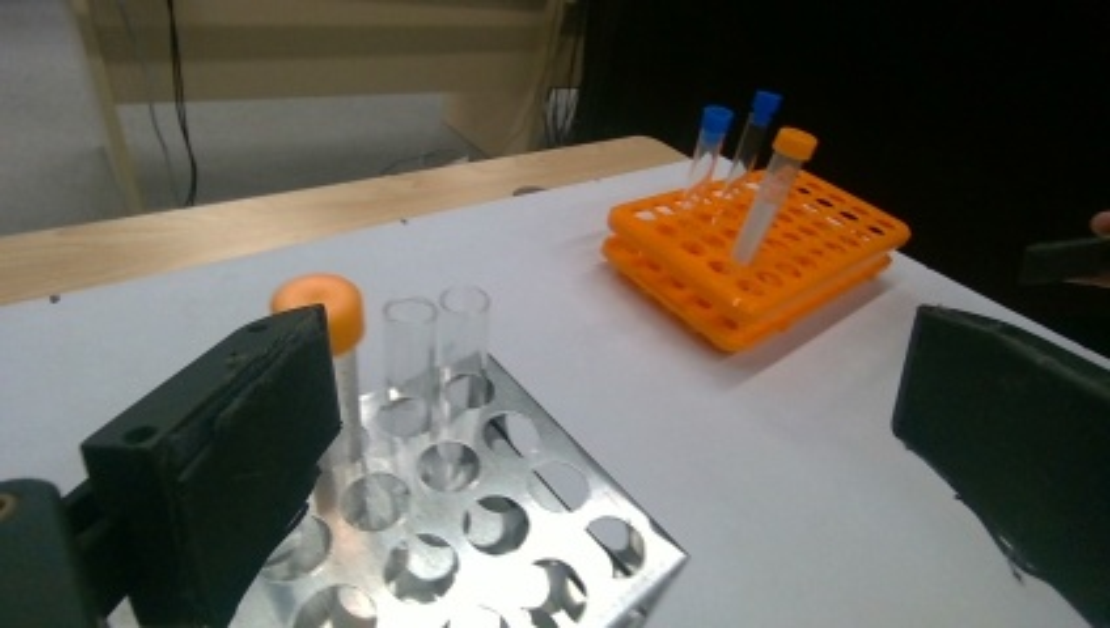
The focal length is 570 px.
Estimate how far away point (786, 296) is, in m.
0.340
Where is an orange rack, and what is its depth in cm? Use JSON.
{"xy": [736, 302], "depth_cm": 32.8}
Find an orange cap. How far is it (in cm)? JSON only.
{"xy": [320, 289], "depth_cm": 13.6}
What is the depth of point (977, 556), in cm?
27.3
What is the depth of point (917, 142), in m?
0.979
